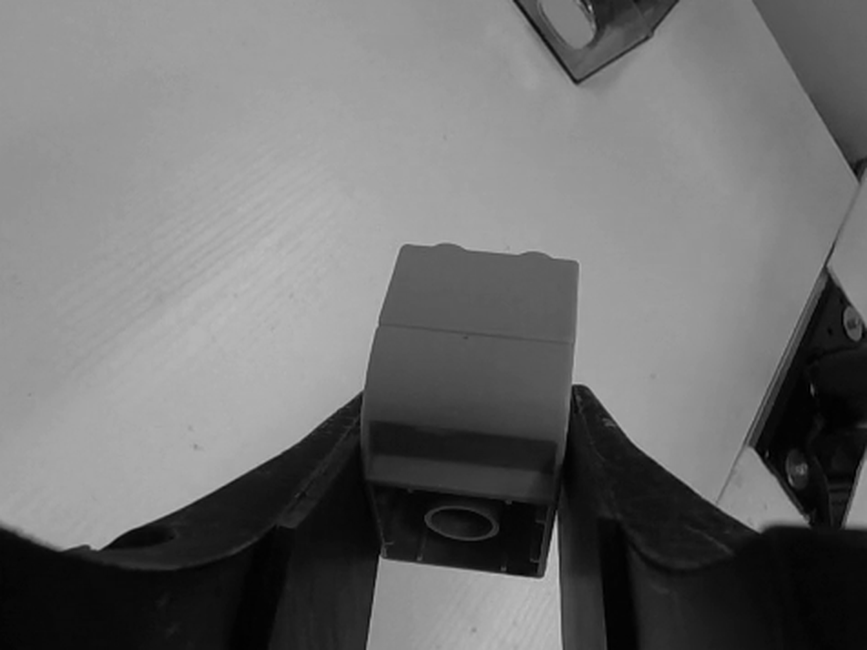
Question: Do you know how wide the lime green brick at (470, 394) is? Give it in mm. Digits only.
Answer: 31

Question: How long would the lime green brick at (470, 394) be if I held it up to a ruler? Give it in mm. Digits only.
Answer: 57

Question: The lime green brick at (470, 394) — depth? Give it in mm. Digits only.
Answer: 106

